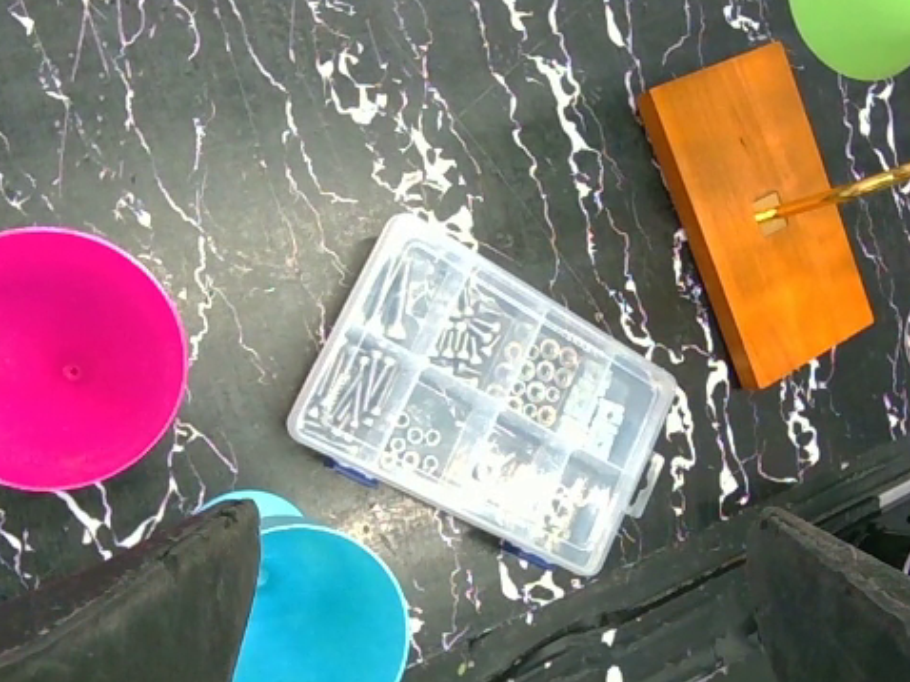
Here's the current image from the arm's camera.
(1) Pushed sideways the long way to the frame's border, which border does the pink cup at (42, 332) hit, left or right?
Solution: Right
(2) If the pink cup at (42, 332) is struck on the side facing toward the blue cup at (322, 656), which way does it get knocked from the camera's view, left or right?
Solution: Left
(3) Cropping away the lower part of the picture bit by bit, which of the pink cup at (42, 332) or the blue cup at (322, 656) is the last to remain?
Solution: The pink cup
